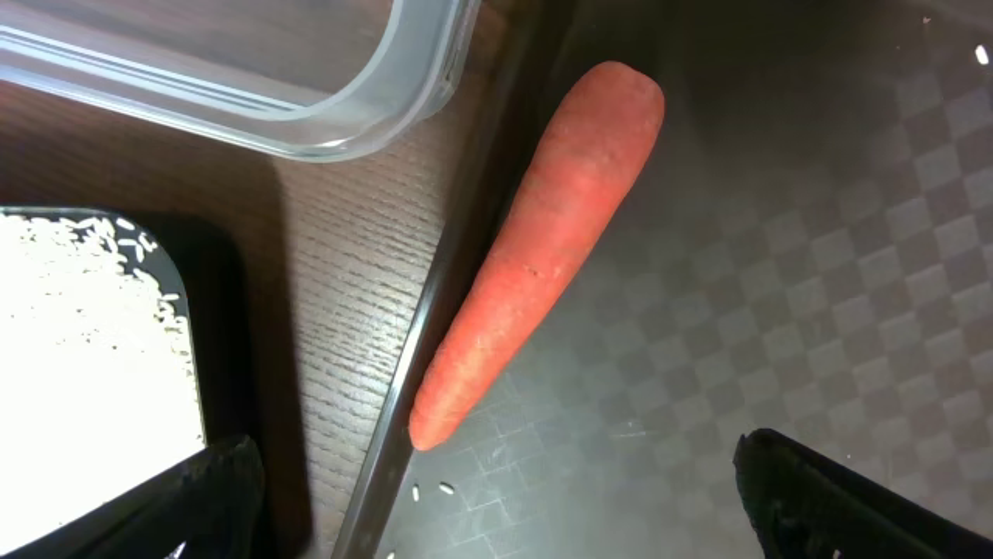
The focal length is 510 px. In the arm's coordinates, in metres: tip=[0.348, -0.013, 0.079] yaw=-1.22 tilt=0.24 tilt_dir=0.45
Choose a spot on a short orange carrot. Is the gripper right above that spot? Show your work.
Short orange carrot: pixel (598, 140)
Where the gripper would land: (501, 345)
Offset right in the picture ≈ 0.025 m
Offset up in the picture ≈ 0.061 m
Picture right, in the arm's axes = (cos(yaw), sin(yaw)) = (cos(-1.22), sin(-1.22)) = (0.344, -0.939)
Picture up, in the arm's axes = (-sin(yaw), cos(yaw)) = (0.939, 0.344)
Move = offset right × picture right + offset up × picture up = 0.025 × (0.344, -0.939) + 0.061 × (0.939, 0.344) = (0.066, -0.002) m
New position = tip + move = (0.348, -0.013) + (0.066, -0.002) = (0.414, -0.015) m
Length of the move = √(0.066² + (-0.002)²) = 0.066 m
Lined up (within 0.02 m)? 0.066 ≥ 0.02, so no
